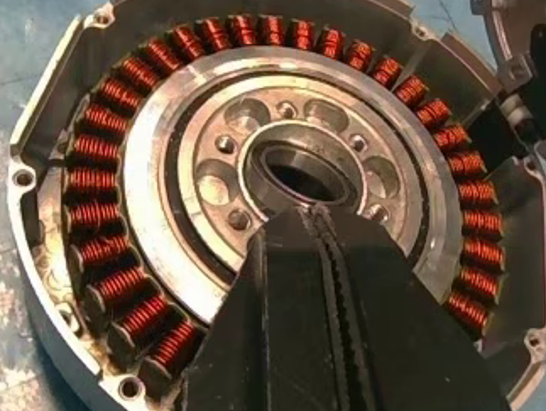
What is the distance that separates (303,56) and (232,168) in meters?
0.028

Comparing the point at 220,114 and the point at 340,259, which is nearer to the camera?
the point at 340,259

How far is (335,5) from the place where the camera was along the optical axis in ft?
0.426

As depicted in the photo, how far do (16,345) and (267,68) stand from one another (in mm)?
69

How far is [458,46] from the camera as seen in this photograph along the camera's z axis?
0.134 m

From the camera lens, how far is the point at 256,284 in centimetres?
8.1

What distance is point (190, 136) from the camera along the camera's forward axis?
11.4 cm

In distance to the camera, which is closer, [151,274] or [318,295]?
[318,295]

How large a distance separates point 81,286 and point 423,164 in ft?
0.210

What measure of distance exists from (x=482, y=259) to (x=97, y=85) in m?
0.073

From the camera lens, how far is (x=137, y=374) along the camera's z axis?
0.322 ft

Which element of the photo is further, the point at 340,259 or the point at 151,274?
the point at 151,274

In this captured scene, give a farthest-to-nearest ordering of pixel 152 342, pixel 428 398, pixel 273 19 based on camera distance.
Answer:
1. pixel 273 19
2. pixel 152 342
3. pixel 428 398

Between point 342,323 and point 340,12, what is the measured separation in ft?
0.258

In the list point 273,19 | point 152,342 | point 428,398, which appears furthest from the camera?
point 273,19

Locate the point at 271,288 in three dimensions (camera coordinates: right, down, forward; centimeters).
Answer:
(0.0, 0.9, 7.5)

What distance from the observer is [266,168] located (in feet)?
0.376

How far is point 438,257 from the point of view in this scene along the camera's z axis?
11.3 centimetres

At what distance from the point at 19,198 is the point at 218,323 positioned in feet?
0.147

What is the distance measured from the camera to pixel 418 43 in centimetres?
13.3

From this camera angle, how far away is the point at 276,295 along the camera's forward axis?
0.074 metres

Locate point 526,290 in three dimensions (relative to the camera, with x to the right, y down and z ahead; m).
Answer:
(0.043, 0.014, 0.117)

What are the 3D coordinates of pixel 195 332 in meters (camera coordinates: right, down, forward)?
(-0.012, 0.019, 0.102)
